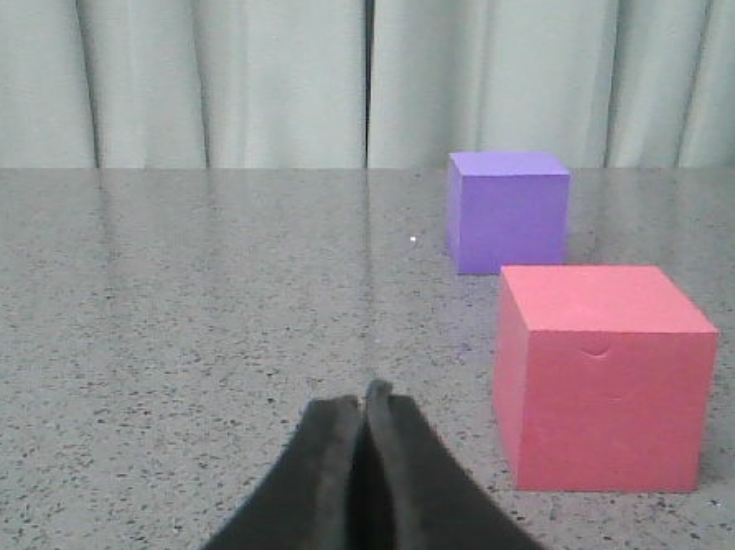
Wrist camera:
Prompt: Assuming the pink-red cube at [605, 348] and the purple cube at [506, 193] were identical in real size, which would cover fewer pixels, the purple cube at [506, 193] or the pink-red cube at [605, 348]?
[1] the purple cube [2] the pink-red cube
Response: 1

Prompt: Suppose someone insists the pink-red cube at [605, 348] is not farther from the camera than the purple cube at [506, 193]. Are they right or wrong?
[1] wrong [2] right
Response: 2

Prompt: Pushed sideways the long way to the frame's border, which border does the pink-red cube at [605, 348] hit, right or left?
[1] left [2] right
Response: 1

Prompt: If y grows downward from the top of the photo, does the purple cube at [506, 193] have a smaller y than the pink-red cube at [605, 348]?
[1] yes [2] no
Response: 1

